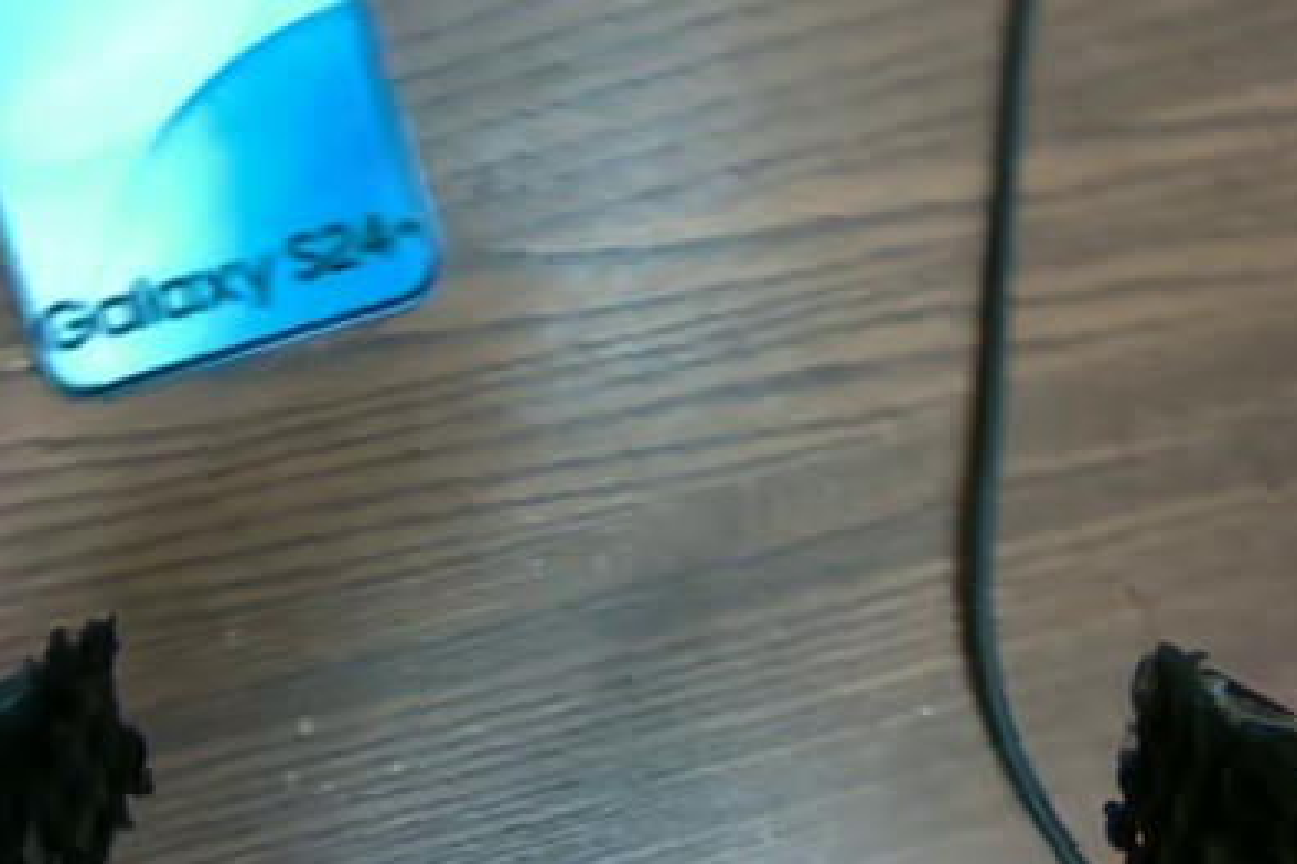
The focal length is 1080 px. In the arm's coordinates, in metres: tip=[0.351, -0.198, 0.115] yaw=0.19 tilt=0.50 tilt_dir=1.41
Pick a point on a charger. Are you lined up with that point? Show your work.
Charger: at (997, 398)
Spot straight below the gripper: (516, 503)
Offset right in the image ≈ 0.102 m
Offset up in the image ≈ 0.022 m
Image right, in the arm's axes = (cos(yaw), sin(yaw)) = (cos(0.19), sin(0.19)) = (0.982, 0.189)
Image up, in the arm's axes = (-sin(yaw), cos(yaw)) = (-0.189, 0.982)
Move = offset right × image right + offset up × image up = 0.102 × (0.982, 0.189) + 0.022 × (-0.189, 0.982) = (0.096, 0.041) m
Target = tip + move = (0.351, -0.198) + (0.096, 0.041) = (0.447, -0.157) m
Length of the move = √(0.096² + 0.041²) = 0.104 m
Lined up (within 0.02 m)? 0.104 ≥ 0.02, so no
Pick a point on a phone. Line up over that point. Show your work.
Phone: at (140, 34)
Spot straight below the gripper: (516, 503)
Offset right in the image ≈ -0.071 m
Offset up in the image ≈ 0.088 m
Image right, in the arm's axes = (cos(yaw), sin(yaw)) = (cos(0.19), sin(0.19)) = (0.982, 0.189)
Image up, in the arm's axes = (-sin(yaw), cos(yaw)) = (-0.189, 0.982)
Move = offset right × image right + offset up × image up = -0.071 × (0.982, 0.189) + 0.088 × (-0.189, 0.982) = (-0.086, 0.073) m
Target = tip + move = (0.351, -0.198) + (-0.086, 0.073) = (0.265, -0.125) m
Length of the move = √((-0.086)² + 0.073²) = 0.113 m
Lined up to begin with (within 0.02 m)? 0.113 ≥ 0.02, so no
